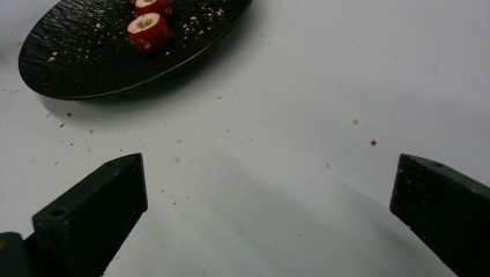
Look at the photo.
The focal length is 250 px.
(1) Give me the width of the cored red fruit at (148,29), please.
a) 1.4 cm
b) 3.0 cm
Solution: b)
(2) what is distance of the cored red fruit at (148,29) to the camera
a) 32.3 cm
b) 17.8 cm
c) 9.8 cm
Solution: b)
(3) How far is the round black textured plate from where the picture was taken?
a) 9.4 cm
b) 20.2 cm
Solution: b)
